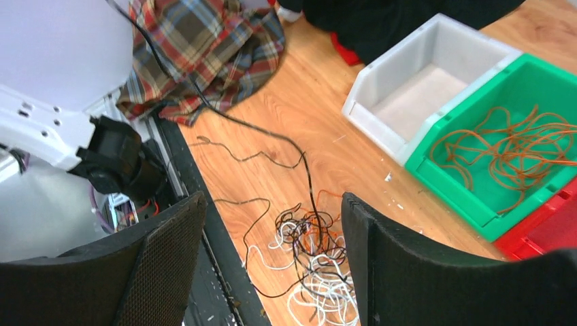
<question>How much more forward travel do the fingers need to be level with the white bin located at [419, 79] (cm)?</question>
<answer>30.3 centimeters in the pointing direction.</answer>
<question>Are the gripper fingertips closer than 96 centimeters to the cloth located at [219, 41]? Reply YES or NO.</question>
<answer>YES</answer>
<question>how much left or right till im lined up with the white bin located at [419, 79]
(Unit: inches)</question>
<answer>Maybe 8.3 inches right.</answer>
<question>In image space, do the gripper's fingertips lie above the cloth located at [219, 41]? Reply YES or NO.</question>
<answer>NO.</answer>
